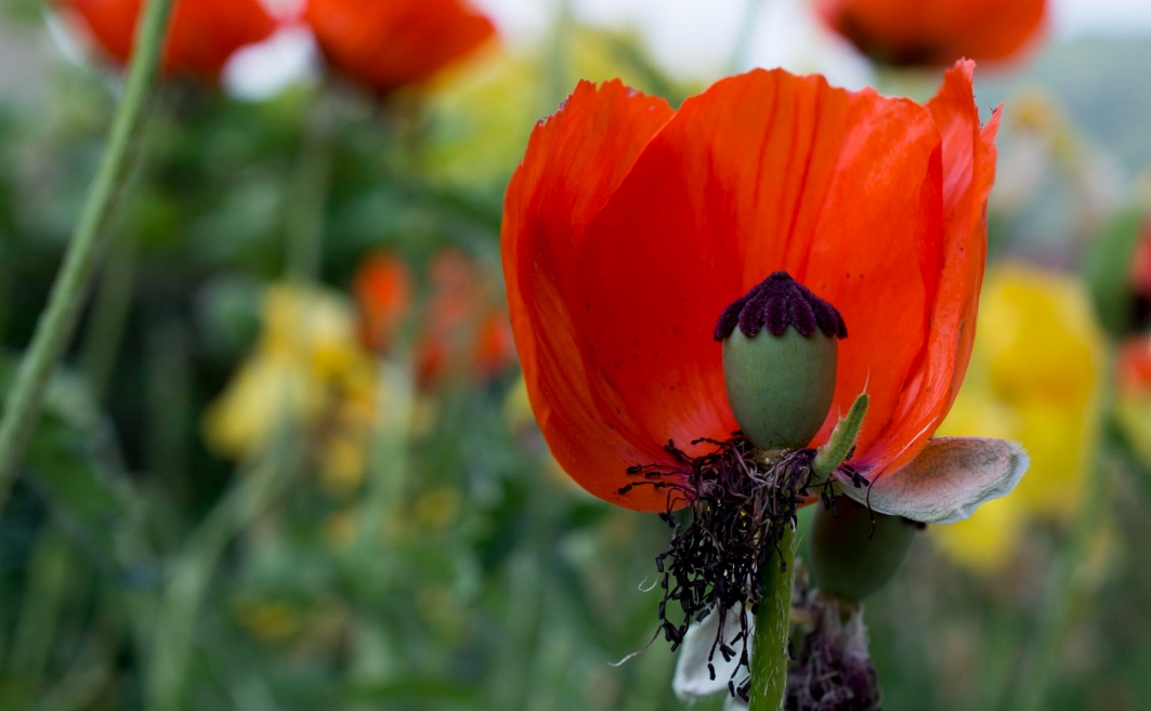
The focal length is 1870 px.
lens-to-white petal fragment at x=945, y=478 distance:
28 centimeters
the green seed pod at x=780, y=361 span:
3 centimeters
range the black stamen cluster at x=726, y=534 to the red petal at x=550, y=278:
5 centimeters
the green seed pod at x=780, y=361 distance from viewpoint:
28 centimeters
